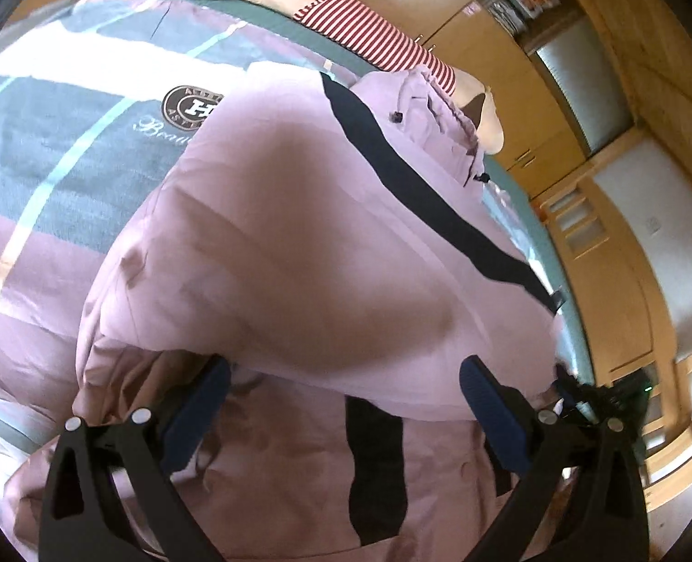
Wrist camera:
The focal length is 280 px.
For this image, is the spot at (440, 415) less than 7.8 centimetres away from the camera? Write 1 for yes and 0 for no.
0

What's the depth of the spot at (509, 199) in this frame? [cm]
74.7 centimetres

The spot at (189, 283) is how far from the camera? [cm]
9.5 centimetres

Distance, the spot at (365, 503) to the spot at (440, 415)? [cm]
7.8 centimetres

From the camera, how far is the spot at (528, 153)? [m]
1.093 metres

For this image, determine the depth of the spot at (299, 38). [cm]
45.5 centimetres

